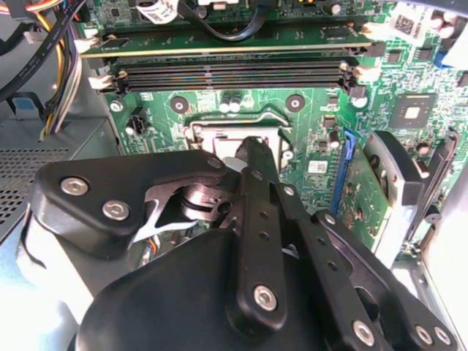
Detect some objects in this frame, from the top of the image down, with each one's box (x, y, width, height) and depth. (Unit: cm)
1. black cable: [0, 0, 86, 102], 14.8 cm
2. green motherboard: [81, 0, 387, 247], 17.1 cm
3. black cable: [177, 1, 92, 41], 12.4 cm
4. square black chip: [321, 26, 29, 13], 13.5 cm
5. square black chip: [387, 50, 14, 13], 15.6 cm
6. black memory slot: [119, 57, 239, 17], 15.8 cm
7. square black chip: [389, 94, 48, 35], 17.5 cm
8. blue expansion slot: [331, 128, 25, 87], 18.3 cm
9. green expansion card: [339, 146, 52, 103], 16.3 cm

